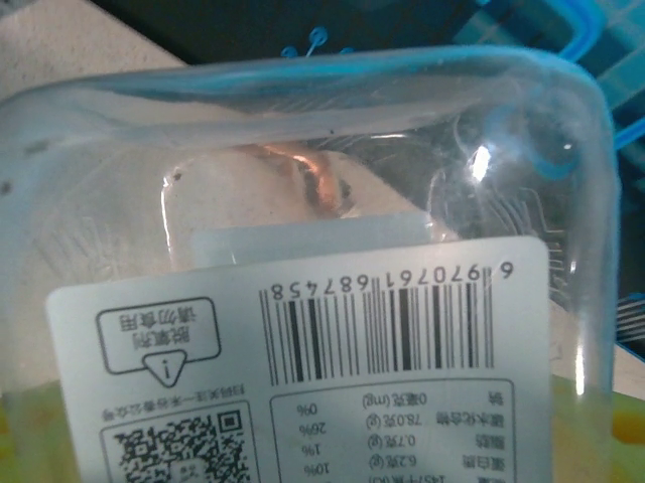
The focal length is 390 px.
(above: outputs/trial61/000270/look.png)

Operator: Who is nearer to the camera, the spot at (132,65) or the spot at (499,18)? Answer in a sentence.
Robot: Pretty sure it's the spot at (499,18).
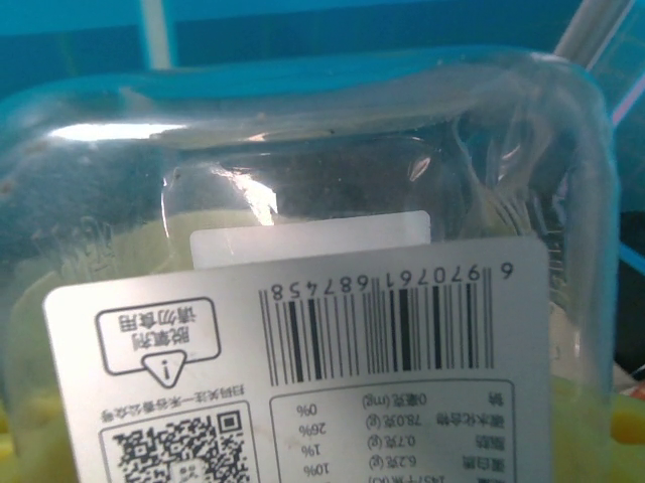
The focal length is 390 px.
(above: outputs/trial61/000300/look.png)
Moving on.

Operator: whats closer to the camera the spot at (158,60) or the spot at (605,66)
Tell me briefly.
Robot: the spot at (158,60)
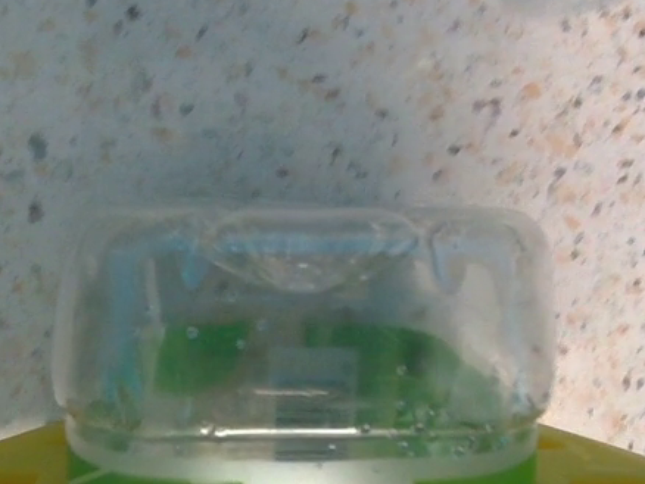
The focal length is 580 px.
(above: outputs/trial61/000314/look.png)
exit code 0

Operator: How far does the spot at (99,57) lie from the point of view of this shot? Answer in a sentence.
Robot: The depth is 10.1cm.
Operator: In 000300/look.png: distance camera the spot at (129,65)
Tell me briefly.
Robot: About 19.8cm.
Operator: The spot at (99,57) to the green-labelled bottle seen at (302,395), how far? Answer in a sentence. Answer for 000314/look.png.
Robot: They're about 7.5cm apart.
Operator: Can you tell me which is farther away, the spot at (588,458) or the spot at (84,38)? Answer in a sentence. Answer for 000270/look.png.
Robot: My answer is the spot at (84,38).
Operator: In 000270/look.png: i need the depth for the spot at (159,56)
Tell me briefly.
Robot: 46.6cm or so.
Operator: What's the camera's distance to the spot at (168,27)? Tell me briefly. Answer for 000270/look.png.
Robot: Looks like 46.3cm.
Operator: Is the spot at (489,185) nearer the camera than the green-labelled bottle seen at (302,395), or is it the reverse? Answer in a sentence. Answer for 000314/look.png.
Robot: It looks like the green-labelled bottle seen at (302,395) is nearer.
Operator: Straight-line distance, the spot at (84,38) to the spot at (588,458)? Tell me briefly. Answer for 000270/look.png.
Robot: Around 54.3cm.
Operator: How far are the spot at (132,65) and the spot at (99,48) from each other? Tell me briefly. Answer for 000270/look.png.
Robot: Best guess: 3.7cm.
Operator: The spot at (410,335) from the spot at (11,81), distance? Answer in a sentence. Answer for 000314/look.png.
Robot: It's about 8.4cm.
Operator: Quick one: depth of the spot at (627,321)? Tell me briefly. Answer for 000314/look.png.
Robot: Estimated at 12.6cm.
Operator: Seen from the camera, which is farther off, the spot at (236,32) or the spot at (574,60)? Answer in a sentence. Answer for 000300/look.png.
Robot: It's the spot at (574,60).
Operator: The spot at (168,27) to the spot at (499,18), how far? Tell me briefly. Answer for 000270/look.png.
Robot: ~36.7cm
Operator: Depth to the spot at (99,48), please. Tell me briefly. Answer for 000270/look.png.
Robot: Somewhere near 43.3cm.
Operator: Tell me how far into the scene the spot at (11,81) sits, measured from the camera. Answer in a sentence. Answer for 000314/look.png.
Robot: The camera is 9.9cm from the spot at (11,81).
